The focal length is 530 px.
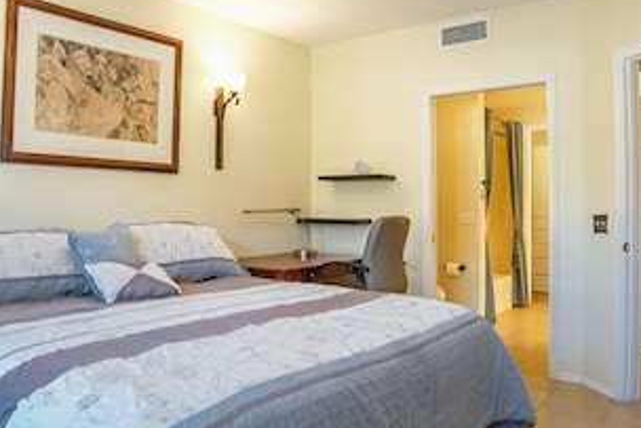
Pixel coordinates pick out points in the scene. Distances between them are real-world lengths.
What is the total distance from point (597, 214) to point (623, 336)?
0.76 m

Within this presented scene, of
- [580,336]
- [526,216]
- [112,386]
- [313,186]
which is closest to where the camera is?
[112,386]

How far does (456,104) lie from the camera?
5245mm

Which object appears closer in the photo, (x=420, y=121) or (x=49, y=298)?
(x=49, y=298)

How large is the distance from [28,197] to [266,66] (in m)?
2.33

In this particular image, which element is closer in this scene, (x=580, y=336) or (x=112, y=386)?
(x=112, y=386)

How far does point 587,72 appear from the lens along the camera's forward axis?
150 inches

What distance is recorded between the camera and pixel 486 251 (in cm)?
558

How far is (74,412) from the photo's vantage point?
1.21 meters

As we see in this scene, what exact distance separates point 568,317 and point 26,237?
3.49 metres

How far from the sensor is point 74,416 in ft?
3.91

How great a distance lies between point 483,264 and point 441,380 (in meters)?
3.54

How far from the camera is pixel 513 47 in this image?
4.06 m

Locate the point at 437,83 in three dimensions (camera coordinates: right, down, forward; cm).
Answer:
(87, -104, 432)

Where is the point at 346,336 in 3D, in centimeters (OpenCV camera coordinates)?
(7, 43, 198)

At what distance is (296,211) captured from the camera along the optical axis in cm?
473

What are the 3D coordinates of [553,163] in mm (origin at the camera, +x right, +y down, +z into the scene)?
(1560, -370, 3989)

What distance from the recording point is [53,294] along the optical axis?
2367mm

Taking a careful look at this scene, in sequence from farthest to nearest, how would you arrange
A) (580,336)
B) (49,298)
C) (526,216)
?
1. (526,216)
2. (580,336)
3. (49,298)

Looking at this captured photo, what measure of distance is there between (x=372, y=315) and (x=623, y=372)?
210 centimetres

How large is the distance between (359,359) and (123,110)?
7.45 ft

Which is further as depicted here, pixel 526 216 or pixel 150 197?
pixel 526 216

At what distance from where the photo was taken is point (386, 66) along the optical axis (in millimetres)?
4535
